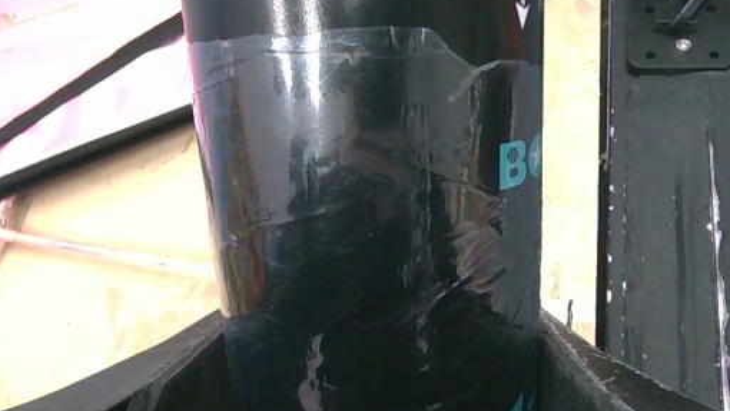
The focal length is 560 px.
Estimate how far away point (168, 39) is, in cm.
45.2
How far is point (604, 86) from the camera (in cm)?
39.2
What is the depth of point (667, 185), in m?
0.35
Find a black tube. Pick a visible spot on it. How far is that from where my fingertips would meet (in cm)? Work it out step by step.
Where the fingertips would meet: at (388, 316), depth ~ 14.8 cm
Black tube: at (364, 19), depth ~ 7.6 cm
Forward = object depth - fingertip depth = 7.6 - 14.8 = -7.2 cm
Right of the fingertips ~ 0.1 cm
Down from the fingertips ~ -5.2 cm
Straight-line distance = sqrt(forward**2 + right**2 + down**2) = sqrt((-7.2)**2 + 0.1**2 + (-5.2)**2) = 8.9 cm
